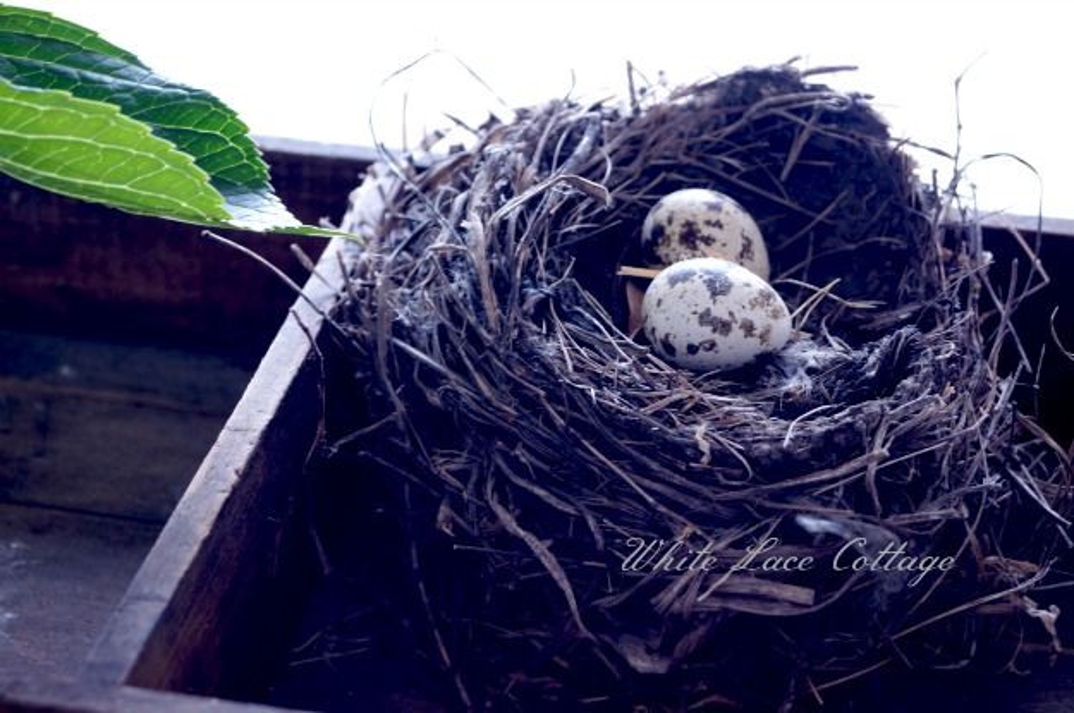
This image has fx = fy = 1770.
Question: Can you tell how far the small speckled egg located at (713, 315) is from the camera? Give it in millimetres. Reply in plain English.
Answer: The estimated depth of the small speckled egg located at (713, 315) from the camera is 377 mm.

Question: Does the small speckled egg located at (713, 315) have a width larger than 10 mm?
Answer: Yes.

